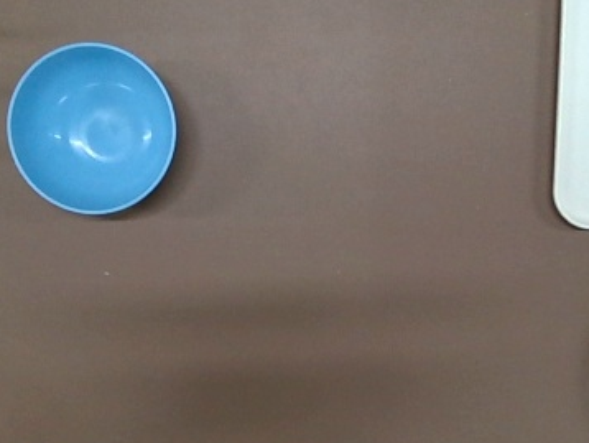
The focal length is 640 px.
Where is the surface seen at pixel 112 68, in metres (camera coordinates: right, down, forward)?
(-0.149, -0.125, 0.520)

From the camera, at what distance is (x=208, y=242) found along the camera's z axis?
0.56 metres

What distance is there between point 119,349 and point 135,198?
0.478ft

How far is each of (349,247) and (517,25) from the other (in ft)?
0.78

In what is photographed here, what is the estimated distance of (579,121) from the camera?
55.7 cm

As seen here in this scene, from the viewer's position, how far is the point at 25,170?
512 millimetres

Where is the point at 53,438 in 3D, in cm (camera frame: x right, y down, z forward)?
(-22.3, 20.1, 57.9)

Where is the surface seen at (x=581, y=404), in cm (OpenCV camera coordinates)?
(26.2, 16.7, 58.1)

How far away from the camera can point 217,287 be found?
1.863ft

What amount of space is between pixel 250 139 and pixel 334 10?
13.1 cm

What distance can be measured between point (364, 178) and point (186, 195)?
0.16 metres

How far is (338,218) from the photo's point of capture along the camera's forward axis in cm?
56.4

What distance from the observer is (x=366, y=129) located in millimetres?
557

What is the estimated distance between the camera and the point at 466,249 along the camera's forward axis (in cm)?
56.7

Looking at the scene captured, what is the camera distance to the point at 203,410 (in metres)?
0.58

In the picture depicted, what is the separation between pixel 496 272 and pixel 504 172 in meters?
0.09

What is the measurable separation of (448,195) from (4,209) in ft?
1.29

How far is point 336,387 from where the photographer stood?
577mm
